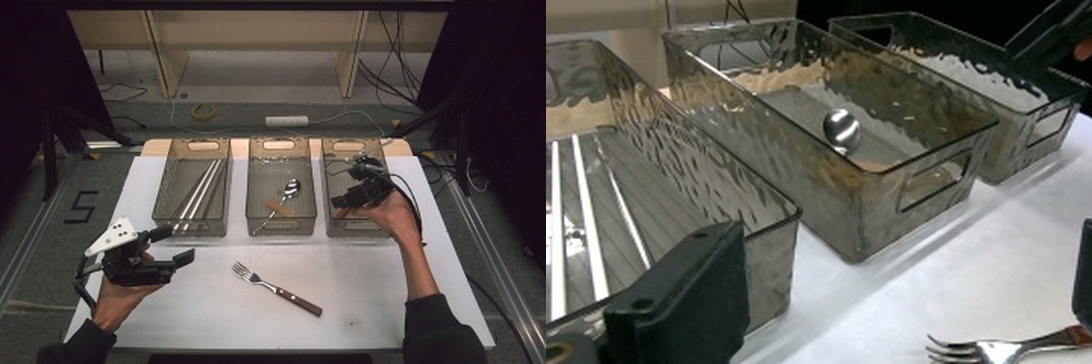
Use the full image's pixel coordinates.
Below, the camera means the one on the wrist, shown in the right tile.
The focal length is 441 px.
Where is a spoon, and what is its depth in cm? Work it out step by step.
Location: (842, 128)
Endpoints: (824, 132), (858, 132)
Apparent size = 858 − 824 = 34 px
Real size ≈ 3.2 cm
Depth = focal length × real size ÷ apparent size = 441 × 3.2 ÷ 34 = 41.5 cm
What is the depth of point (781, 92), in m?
0.496
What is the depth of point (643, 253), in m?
0.273
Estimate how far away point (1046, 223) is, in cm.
38.2
